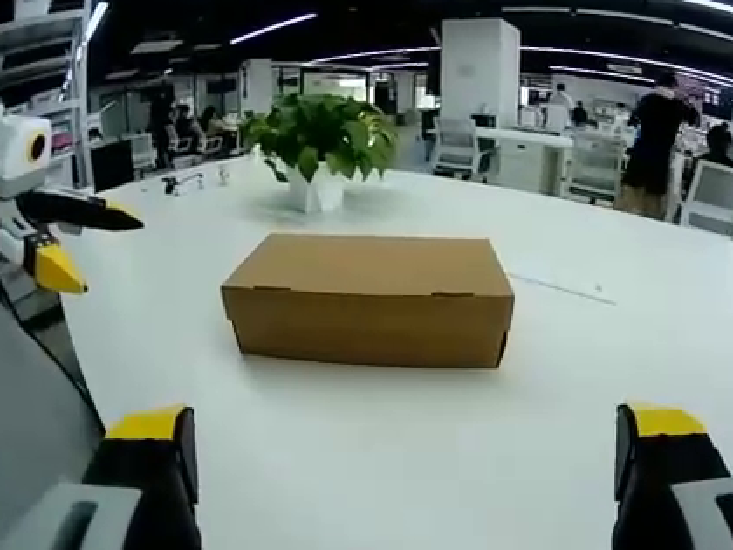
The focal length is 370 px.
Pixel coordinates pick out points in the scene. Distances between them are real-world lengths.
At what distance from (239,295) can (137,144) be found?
5448mm

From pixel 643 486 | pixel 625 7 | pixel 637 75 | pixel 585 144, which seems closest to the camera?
pixel 643 486

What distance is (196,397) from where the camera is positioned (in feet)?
1.115

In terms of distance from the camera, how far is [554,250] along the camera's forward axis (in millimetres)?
649

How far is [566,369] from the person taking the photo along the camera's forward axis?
1.161 feet

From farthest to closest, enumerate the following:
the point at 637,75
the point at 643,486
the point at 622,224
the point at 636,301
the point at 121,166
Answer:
the point at 637,75 > the point at 121,166 > the point at 622,224 > the point at 636,301 > the point at 643,486

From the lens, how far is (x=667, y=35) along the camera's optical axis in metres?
3.175

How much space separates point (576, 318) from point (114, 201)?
151.3 centimetres

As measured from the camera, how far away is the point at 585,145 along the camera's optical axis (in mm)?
2579

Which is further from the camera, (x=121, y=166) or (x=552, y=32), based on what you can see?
(x=552, y=32)

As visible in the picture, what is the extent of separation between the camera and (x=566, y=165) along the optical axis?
2935mm

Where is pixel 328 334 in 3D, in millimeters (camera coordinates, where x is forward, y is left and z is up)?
(377, 39, -61)

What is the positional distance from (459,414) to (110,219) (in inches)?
15.52

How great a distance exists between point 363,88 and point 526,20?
291.3cm

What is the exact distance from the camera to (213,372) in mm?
376

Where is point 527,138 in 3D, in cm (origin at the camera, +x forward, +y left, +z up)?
(284.4, -140.2, 119.1)

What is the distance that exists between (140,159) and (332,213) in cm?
500.6

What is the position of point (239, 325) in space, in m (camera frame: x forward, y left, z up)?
(0.389, 0.141, -0.057)

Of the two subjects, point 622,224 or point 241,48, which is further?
point 241,48

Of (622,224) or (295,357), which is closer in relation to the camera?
(295,357)

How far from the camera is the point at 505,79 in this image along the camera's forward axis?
4.834m

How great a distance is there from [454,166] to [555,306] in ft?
10.454

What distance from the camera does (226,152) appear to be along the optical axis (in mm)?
5263
